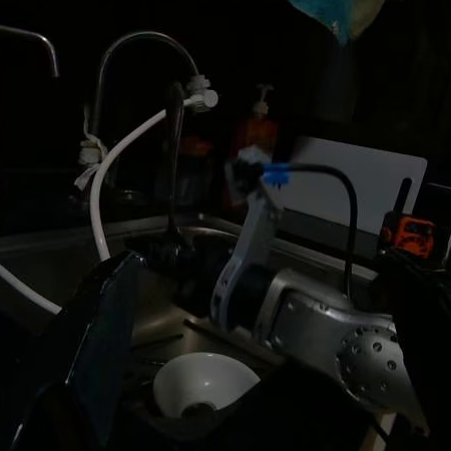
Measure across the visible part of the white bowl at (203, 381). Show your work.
True span ≈ 14.5 cm
Edges: (154, 391), (251, 372)
Span in the image = √((251 − 154)² + (391 − 372)²) = 99 px
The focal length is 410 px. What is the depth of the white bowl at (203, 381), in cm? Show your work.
Distance = focal length × true span / span in the image = 410 × 14.5 / 99 = 60.1 cm
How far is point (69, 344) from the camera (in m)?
0.070
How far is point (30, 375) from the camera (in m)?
0.065
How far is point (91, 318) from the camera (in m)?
0.076
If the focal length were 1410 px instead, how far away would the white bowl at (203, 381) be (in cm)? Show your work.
Distance = focal length × true span / span in the image = 1410 × 14.5 / 99 = 206.5 cm
